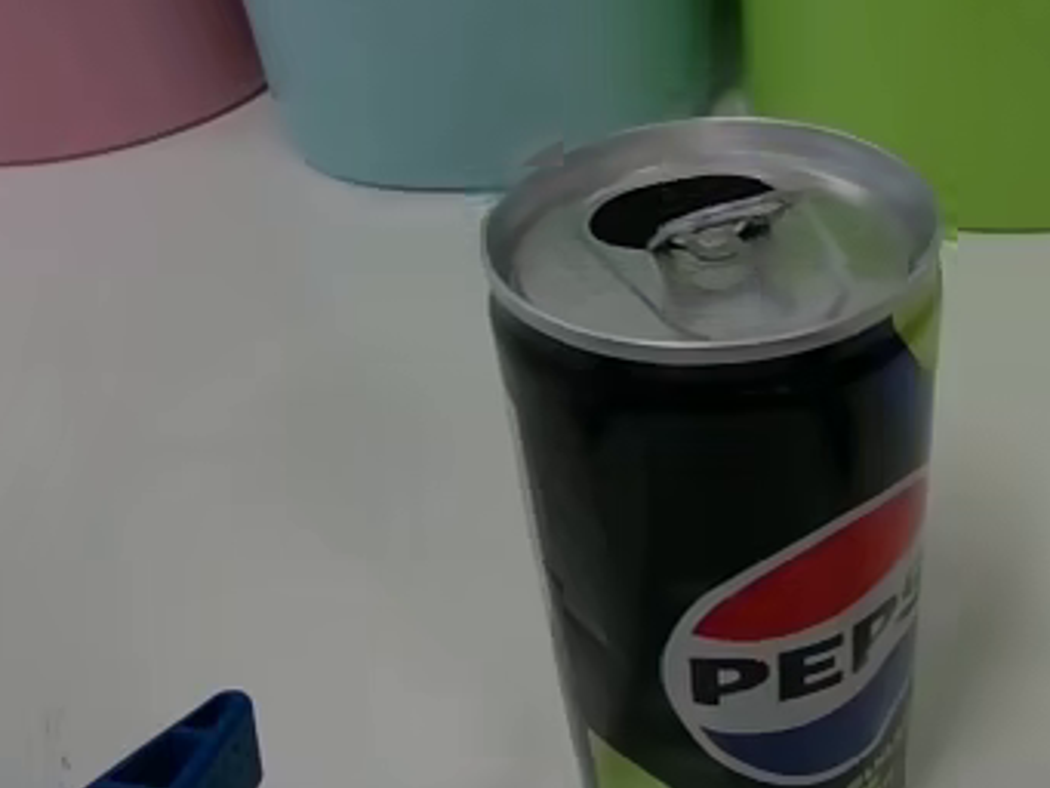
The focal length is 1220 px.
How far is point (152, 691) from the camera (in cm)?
21.8
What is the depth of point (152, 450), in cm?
27.6
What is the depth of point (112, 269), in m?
0.343
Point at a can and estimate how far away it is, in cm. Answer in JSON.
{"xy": [718, 395], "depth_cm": 12.1}
